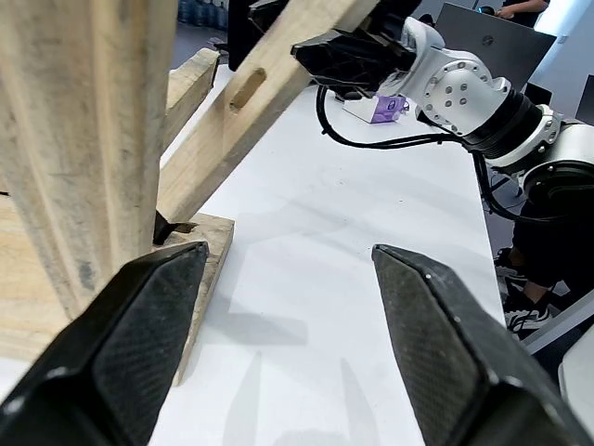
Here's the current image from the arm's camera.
Is the spot at pixel <399, 229> nearer to the camera than the spot at pixel <270, 278>, or the other way round? The spot at pixel <270, 278>
Is the spot at pixel <290, 384> nearer to the camera than the spot at pixel <497, 107>, or the other way round? The spot at pixel <290, 384>
Is the spot at pixel <439, 267> nearer to the camera than the spot at pixel <248, 327>, or the other way round? The spot at pixel <439, 267>
